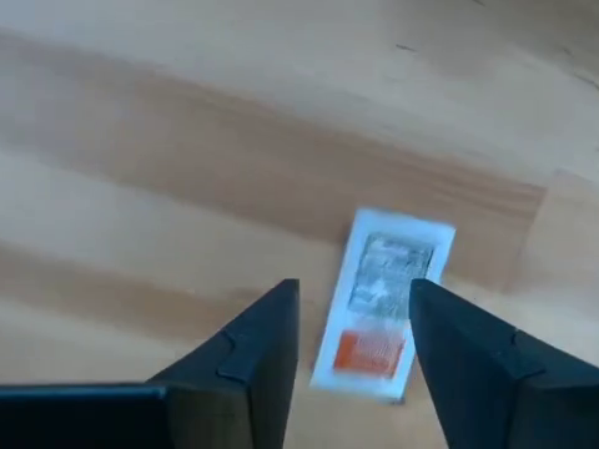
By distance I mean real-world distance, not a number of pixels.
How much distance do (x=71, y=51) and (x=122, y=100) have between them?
0.059ft

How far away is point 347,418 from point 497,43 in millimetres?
137

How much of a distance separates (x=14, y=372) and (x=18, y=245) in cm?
4.4

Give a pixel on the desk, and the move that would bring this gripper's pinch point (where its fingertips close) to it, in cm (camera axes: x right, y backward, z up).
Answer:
[104, 187], offset (-7.5, -1.6, 3.0)

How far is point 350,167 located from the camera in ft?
0.415

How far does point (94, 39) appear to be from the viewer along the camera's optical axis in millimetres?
114

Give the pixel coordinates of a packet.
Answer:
(379, 303)

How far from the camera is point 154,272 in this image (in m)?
0.131

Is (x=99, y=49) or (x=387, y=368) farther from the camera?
(x=387, y=368)

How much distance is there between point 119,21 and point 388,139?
8.4cm

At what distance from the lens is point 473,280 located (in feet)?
0.450

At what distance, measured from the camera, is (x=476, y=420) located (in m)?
0.069

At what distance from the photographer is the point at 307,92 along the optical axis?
0.396ft

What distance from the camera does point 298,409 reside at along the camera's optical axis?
0.146m

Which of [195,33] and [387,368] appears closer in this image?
[195,33]

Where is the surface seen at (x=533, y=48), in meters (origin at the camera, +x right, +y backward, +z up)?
(0.073, -0.121, 0.055)

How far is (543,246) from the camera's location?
5.36 inches

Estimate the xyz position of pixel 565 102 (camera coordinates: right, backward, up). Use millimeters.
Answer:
(86, -125, 39)
